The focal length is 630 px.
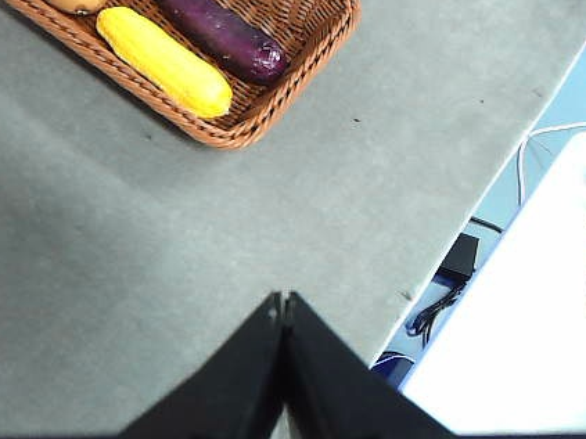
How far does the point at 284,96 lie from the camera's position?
479 mm

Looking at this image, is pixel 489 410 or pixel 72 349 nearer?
pixel 72 349

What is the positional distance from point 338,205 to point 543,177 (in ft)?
0.639

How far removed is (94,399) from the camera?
447 mm

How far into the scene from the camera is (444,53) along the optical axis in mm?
600

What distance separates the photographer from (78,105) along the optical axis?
0.521m

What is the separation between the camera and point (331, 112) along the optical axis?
55.7cm

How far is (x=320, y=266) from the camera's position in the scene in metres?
0.506

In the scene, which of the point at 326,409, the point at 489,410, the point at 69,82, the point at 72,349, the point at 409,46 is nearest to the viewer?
the point at 326,409

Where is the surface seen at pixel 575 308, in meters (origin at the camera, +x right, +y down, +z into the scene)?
(0.232, 0.072, 0.527)

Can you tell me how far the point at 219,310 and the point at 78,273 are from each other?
0.360ft

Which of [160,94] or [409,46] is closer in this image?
[160,94]

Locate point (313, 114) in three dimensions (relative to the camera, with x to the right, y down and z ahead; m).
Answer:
(0.018, -0.094, 0.554)

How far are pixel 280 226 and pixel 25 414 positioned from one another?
0.228m

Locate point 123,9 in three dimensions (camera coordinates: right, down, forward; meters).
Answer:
(-0.133, -0.165, 0.485)

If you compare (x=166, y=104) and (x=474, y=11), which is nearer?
(x=166, y=104)

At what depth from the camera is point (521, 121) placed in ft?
1.919

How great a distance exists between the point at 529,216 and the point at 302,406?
0.497 metres

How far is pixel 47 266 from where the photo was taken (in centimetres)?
47.3

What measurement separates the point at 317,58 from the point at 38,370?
314mm

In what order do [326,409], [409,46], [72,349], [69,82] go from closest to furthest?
[326,409]
[72,349]
[69,82]
[409,46]

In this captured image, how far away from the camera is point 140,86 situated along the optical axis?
0.464m

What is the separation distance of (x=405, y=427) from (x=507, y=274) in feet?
1.571
